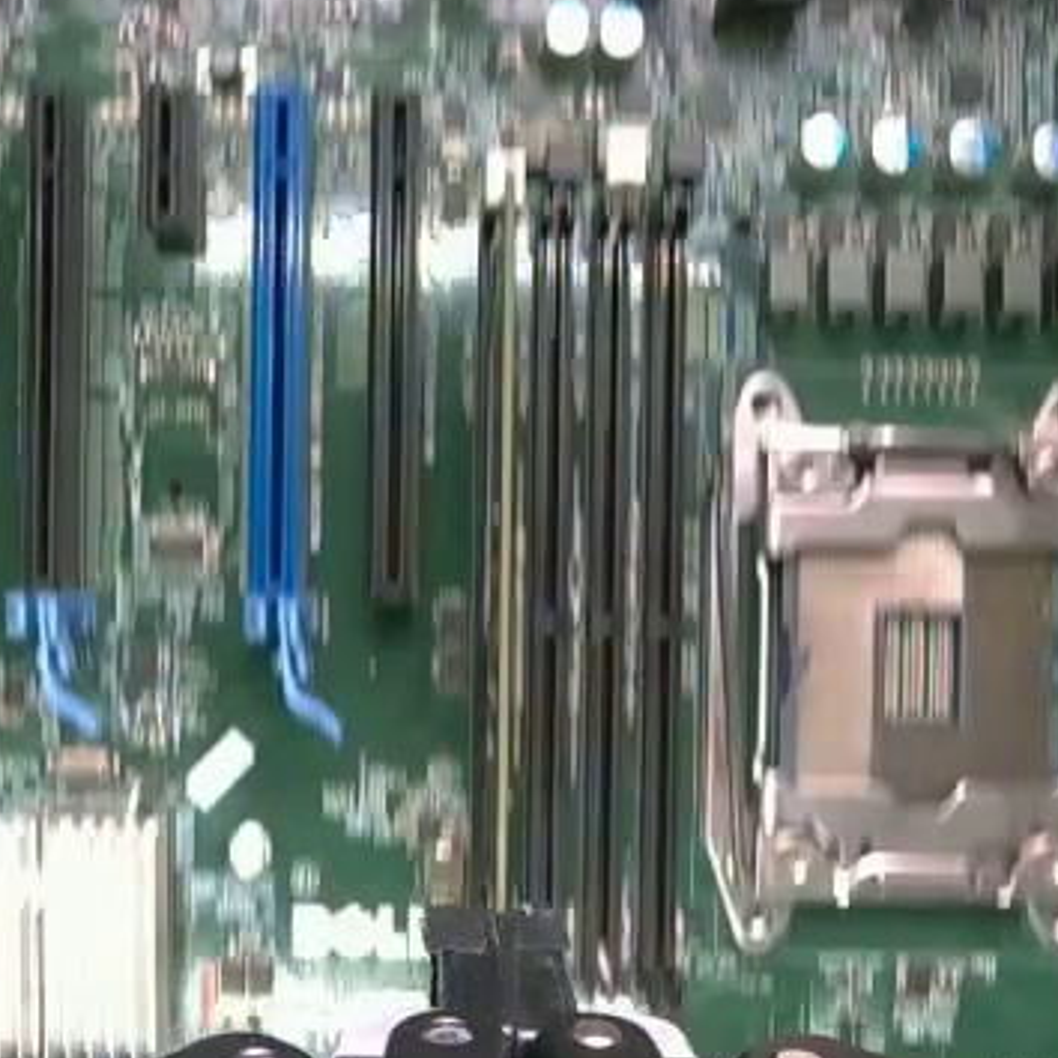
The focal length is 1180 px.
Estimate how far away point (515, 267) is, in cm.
21.1
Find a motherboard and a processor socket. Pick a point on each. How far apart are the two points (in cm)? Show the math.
Motherboard: pixel (539, 363), depth: about 21.2 cm
Processor socket: pixel (919, 635), depth: about 21.2 cm
Offset in the image plane: about 8.5 cm
Depth offset = 21.2 - 21.2 = 0.0 cm
Total distance = sqrt(offset in the image plane^2 + depth offset^2) = sqrt(8.5^2 + 0.0^2) = 8.5 cm
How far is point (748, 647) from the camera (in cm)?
21.3
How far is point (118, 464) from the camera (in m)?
0.215
